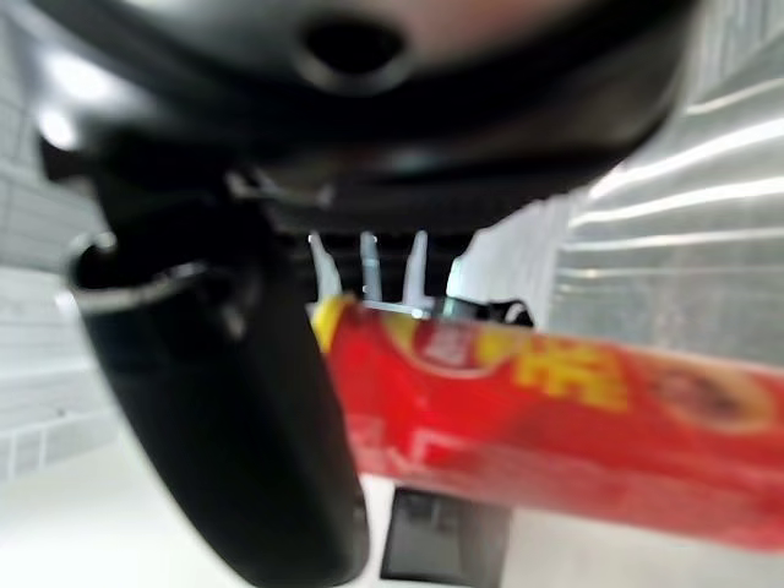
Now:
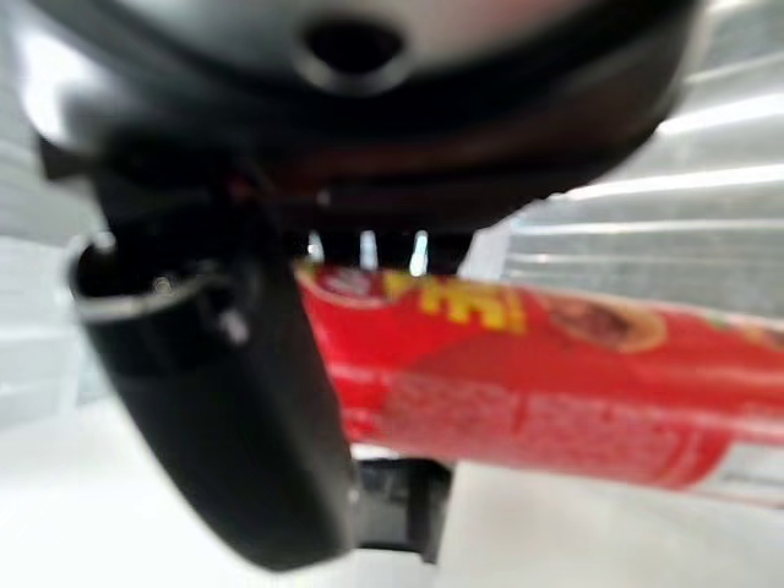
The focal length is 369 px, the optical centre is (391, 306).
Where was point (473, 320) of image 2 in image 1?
[573, 393]
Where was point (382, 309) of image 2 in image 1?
[484, 381]
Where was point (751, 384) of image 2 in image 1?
out of view
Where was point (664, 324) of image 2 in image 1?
[767, 394]
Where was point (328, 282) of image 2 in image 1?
[425, 350]
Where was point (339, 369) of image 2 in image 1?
[448, 439]
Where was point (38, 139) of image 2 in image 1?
on the gripper
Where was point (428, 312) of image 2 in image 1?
[528, 385]
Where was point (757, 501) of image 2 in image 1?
out of view
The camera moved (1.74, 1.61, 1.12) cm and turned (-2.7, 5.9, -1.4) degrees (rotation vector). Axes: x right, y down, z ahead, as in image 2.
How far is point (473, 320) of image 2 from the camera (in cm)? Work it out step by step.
Same point in image 1: (573, 393)
Lens distortion: small
Without the rotation = (573, 393) rotated by (2.7, -5.9, 1.4) degrees = (525, 375)
Parallax in y = 375 − 320 = 55 px
Pixels from centre = 375 − 306 = 69 px
Depth = (focal length × move down − pixels from centre × move ahead) ÷ parallax = (369 × 1.61 − 69 × 1.12) ÷ 55 = (594.09 − 77.28) ÷ 55 = 516.81 ÷ 55 = 9.4 cm
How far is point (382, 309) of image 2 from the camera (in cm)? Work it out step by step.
Same point in image 1: (484, 381)
Lens distortion: small
Without the rotation = (484, 381) rotated by (2.7, -5.9, 1.4) degrees = (442, 363)
Parallax in x = 442 − 382 = 60 px
Pixels from centre = 442 − 391 = 51 px
Depth = (focal length × move right − pixels from centre × move ahead) ÷ parallax = (369 × 1.74 − 51 × 1.12) ÷ 60 = (642.06 − 57.12) ÷ 60 = 584.94 ÷ 60 = 9.7 cm
